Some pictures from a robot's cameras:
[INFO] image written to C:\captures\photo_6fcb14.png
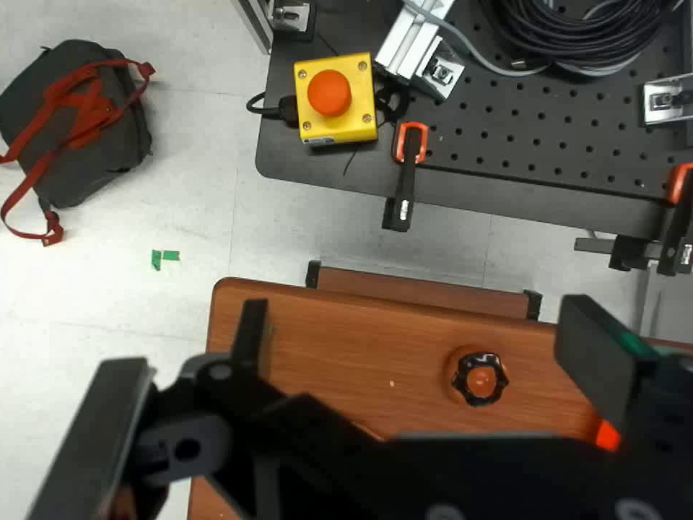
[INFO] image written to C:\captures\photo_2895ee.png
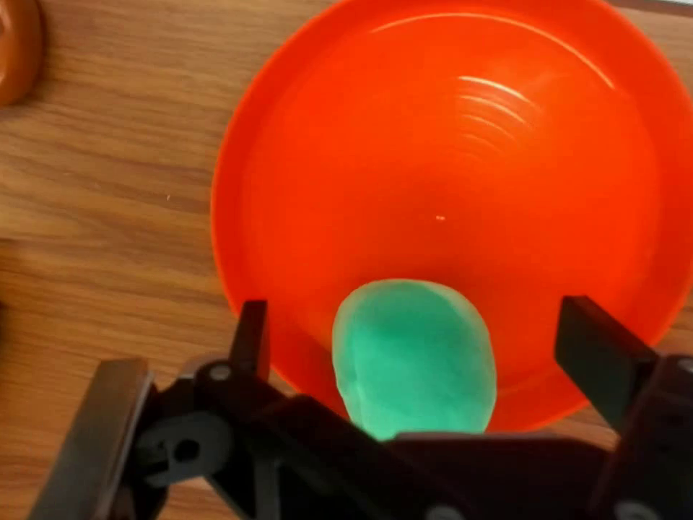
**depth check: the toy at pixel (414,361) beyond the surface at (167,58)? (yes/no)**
No.

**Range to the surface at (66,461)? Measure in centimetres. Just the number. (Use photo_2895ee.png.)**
8.5

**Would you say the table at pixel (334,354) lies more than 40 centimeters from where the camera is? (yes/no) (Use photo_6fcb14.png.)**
Yes.

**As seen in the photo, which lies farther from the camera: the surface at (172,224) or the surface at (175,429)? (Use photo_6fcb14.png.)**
surface at (172,224)

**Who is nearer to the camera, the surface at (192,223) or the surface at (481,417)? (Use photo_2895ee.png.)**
surface at (481,417)

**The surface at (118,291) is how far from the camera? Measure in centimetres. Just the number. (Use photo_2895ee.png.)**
24.3

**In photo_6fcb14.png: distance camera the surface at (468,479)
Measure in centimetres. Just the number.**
8.3

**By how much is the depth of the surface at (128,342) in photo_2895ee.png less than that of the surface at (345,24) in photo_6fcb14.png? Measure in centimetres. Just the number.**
27.4

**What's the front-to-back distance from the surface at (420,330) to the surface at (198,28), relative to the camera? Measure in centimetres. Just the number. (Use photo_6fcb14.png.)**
78.7

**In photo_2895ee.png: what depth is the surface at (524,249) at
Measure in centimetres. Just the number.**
22.7

